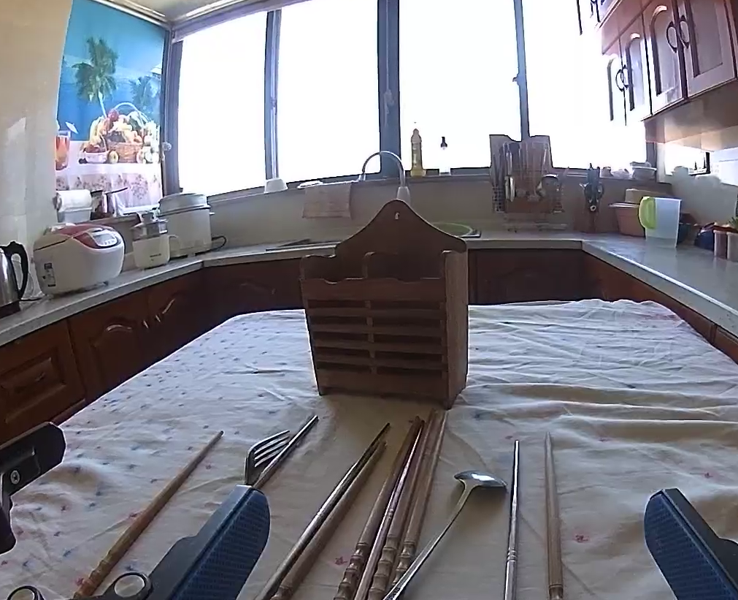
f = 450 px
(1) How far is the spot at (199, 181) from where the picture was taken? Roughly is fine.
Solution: 98in
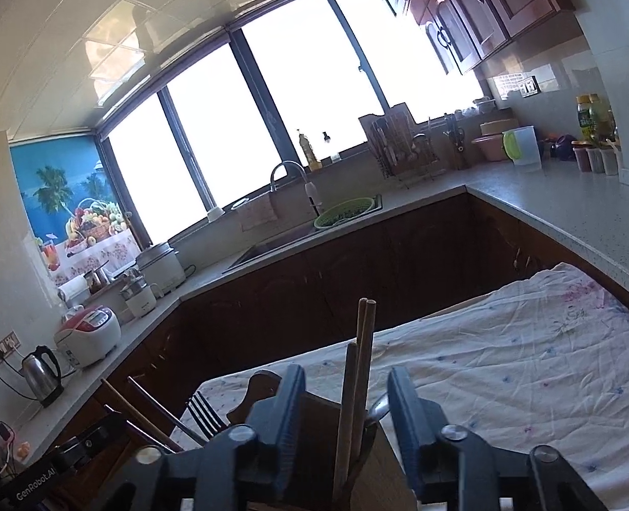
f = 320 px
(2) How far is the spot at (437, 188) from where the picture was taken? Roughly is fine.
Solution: 48in
